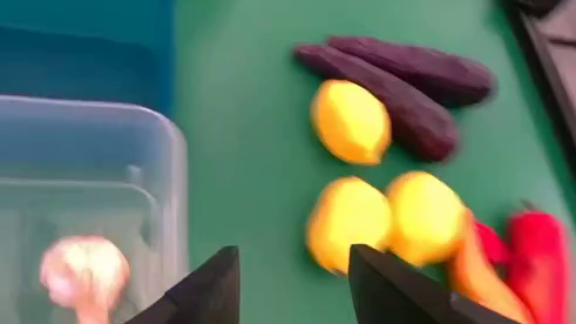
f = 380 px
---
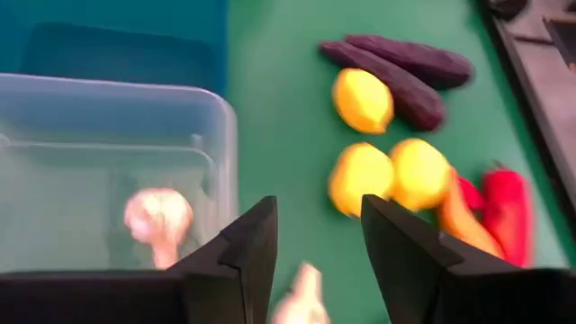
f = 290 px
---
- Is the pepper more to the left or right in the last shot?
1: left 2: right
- 2
